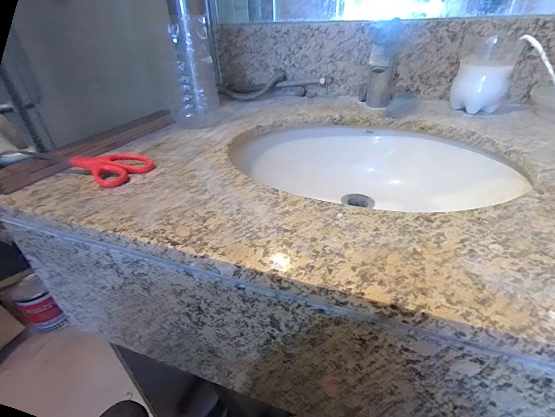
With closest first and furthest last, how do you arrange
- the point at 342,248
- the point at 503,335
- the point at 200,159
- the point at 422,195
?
the point at 503,335 < the point at 342,248 < the point at 200,159 < the point at 422,195

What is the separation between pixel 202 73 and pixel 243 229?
16.77 inches

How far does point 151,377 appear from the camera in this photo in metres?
0.868

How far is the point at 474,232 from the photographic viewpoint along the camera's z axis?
28.7 centimetres

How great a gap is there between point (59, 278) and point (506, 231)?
0.552 metres

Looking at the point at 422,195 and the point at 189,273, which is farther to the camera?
the point at 422,195

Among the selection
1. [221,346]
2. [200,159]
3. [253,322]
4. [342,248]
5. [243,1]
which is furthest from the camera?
[243,1]

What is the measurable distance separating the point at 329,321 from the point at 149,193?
26.2 cm

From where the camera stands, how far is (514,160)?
446 millimetres

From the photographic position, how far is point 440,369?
0.245 meters

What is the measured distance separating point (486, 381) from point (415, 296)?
8.9cm

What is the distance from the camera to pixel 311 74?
729mm

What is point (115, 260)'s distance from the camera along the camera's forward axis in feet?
1.126

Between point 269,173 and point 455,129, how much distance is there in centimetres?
34.1

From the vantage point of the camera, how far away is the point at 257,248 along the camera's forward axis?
0.279 m

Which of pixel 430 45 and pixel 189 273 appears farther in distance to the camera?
pixel 430 45

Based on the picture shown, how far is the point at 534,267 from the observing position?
0.811 feet

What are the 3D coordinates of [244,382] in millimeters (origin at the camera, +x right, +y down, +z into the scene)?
(-44, 230, 396)

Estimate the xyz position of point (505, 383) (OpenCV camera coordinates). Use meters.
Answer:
(0.173, 0.133, 0.228)

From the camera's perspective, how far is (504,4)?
1198mm

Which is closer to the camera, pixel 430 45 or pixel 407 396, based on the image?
pixel 407 396

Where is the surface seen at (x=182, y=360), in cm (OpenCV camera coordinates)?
(-13.4, 21.3, 42.1)

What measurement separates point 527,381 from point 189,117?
57.7 cm
